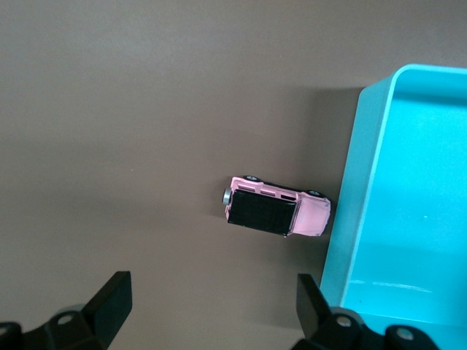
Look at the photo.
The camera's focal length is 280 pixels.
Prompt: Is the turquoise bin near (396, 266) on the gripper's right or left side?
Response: right

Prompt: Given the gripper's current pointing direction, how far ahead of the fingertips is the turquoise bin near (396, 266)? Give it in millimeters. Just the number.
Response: 191

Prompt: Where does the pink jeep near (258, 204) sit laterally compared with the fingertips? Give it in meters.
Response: right 0.038

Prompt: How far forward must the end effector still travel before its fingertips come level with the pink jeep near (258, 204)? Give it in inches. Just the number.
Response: 5.9

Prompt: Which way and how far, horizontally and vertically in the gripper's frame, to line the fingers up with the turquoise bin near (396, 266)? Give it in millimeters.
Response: right 223 / down 81

